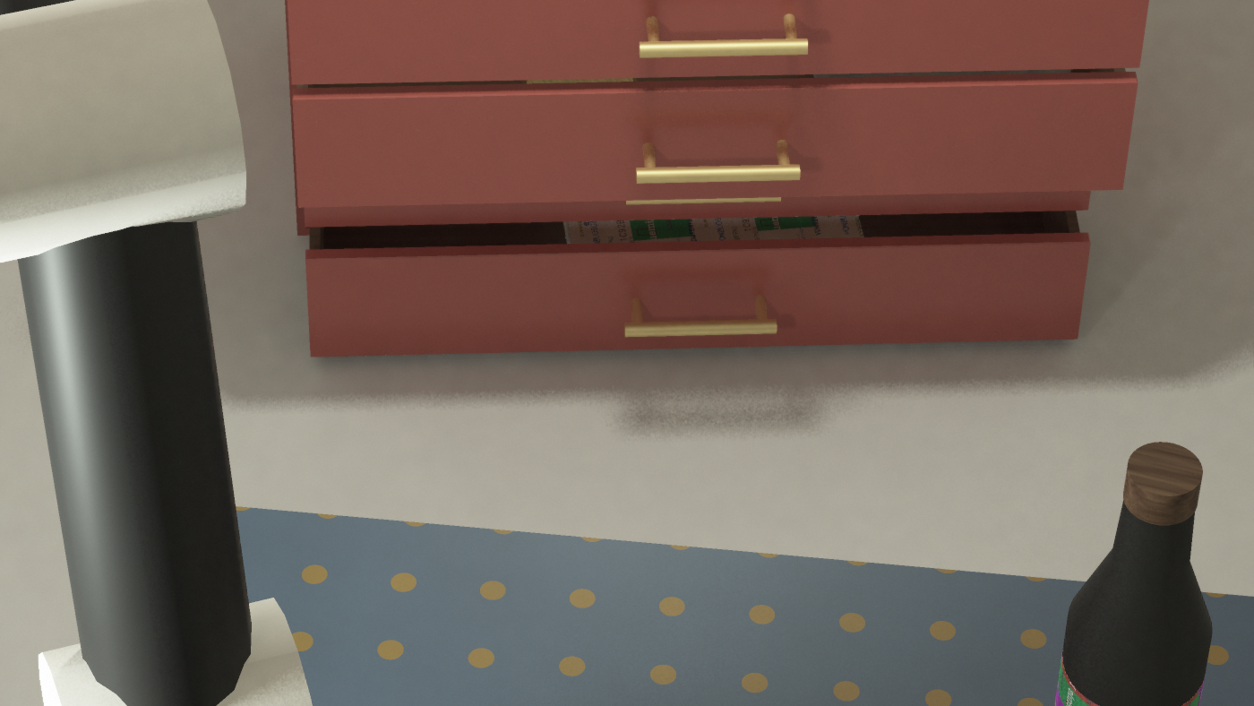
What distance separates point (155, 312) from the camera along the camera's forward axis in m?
1.448

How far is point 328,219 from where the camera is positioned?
9.746ft

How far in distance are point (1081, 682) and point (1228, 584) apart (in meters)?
1.264

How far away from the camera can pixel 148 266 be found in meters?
1.438

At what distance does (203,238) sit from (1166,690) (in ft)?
5.276

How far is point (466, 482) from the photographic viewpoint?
9.714 ft

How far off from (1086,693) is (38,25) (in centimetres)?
53.6

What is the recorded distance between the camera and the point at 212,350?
58.69 inches

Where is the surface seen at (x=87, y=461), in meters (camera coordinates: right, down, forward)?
(-0.198, 0.040, 1.476)

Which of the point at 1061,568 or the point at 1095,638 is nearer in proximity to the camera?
the point at 1095,638

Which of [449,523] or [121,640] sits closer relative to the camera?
[121,640]

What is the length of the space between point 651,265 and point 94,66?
1602mm

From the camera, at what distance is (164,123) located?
1.403 meters

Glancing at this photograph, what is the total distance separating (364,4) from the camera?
2700 millimetres

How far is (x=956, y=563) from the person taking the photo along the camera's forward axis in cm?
291.2

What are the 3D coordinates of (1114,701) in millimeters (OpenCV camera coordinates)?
(201, 144, 1656)

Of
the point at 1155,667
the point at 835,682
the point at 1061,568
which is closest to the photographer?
the point at 1155,667
